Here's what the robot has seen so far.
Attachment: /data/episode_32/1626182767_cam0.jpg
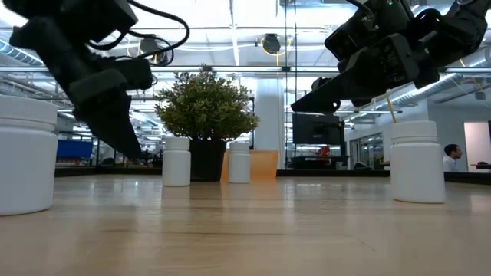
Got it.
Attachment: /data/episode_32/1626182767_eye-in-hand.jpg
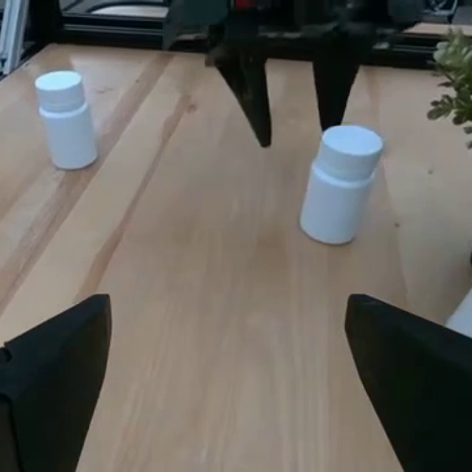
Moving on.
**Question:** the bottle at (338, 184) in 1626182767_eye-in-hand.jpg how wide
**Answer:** Roughly 1.5 inches

